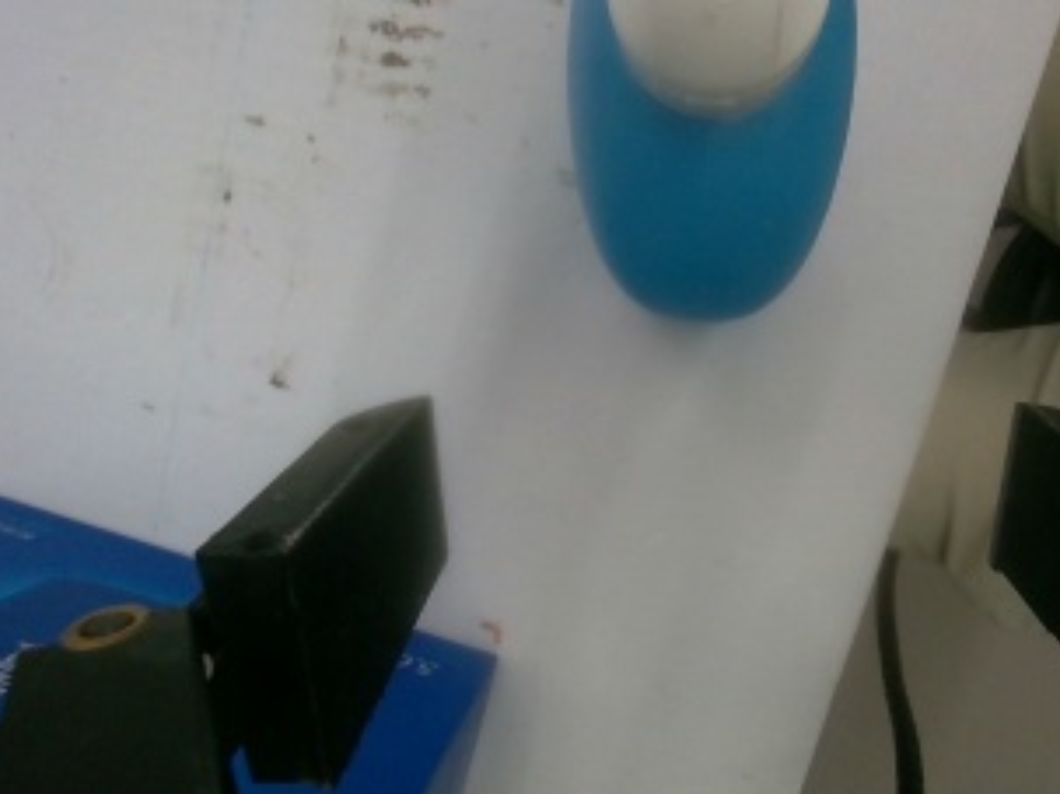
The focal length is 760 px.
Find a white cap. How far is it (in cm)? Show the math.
Location: (711, 50)
Edge pixels: (627, 57), (802, 57)
Span in pixels = 802 - 627 = 175 px
Real span ≈ 2.6 cm
Depth = focal length × real span / span in pixels = 760 × 2.6 / 175 = 11.3 cm
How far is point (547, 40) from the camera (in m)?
0.288
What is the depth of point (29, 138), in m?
0.302
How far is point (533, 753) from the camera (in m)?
0.325
